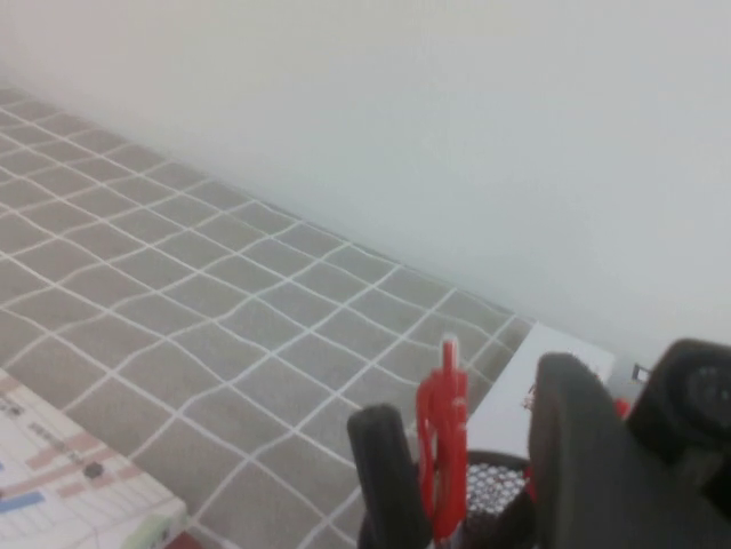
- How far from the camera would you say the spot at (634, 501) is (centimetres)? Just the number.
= 7.1
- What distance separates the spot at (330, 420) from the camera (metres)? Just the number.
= 0.376
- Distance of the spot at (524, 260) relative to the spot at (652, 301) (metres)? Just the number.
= 0.087
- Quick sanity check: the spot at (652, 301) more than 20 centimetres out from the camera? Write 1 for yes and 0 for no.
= 1
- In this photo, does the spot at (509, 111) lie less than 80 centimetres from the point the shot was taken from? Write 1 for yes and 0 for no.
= 1
